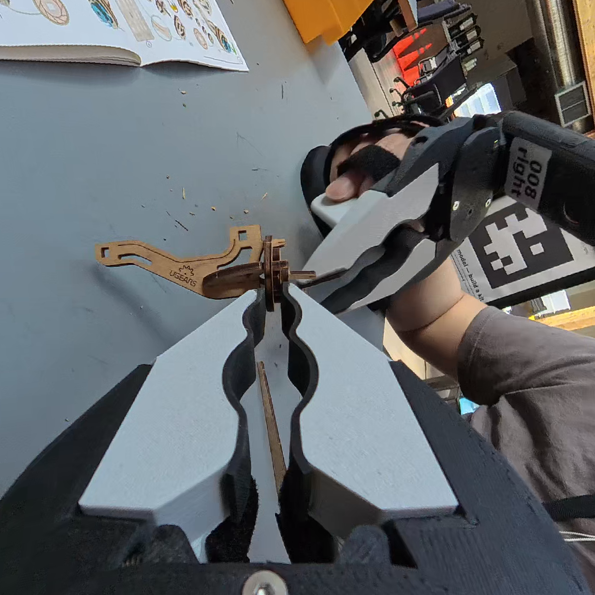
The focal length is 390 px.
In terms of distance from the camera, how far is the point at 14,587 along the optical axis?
0.050 metres

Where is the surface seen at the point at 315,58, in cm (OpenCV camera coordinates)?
(2.3, -32.2, 56.0)

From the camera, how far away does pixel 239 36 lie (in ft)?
1.201

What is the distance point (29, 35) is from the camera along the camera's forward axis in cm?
16.3

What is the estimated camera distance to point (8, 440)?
11.7 cm

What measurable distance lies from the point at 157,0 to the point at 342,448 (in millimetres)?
298

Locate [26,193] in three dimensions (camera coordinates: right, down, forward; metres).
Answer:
(-0.106, -0.040, 0.150)

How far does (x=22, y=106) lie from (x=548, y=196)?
27.4cm

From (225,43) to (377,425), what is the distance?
0.357 meters

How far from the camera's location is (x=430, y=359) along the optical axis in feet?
1.644

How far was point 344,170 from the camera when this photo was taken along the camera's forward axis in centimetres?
24.9

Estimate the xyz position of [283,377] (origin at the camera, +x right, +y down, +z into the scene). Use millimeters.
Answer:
(-10, 56, 260)

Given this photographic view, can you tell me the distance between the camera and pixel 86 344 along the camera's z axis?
0.491 ft

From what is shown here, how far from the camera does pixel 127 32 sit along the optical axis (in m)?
0.229

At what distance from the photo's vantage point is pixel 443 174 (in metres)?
0.242
